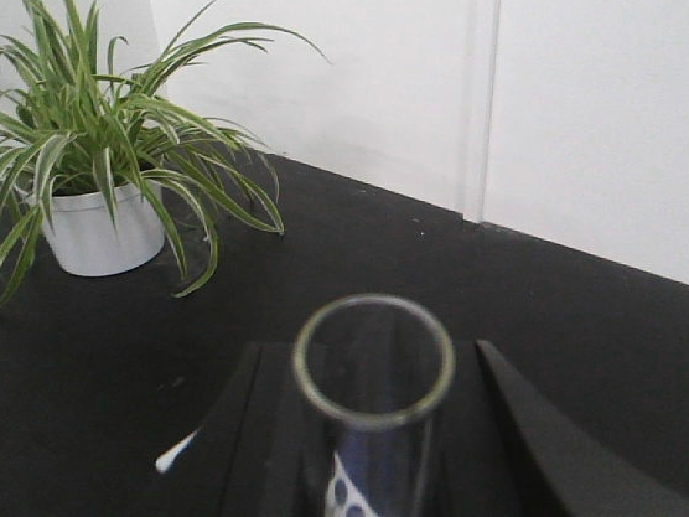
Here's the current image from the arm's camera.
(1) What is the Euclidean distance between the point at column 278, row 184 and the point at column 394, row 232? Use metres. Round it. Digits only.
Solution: 0.25
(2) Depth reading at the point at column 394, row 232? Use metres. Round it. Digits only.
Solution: 0.89
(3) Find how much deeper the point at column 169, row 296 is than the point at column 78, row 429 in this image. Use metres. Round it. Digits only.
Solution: 0.17
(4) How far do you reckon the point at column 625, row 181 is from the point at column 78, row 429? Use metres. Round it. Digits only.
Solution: 0.67
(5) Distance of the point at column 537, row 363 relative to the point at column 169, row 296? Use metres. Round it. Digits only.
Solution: 0.45
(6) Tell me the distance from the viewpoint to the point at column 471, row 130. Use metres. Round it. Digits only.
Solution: 0.85
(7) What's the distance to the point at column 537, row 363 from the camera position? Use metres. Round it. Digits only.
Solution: 0.65
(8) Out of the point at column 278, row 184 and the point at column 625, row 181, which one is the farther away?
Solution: point at column 278, row 184
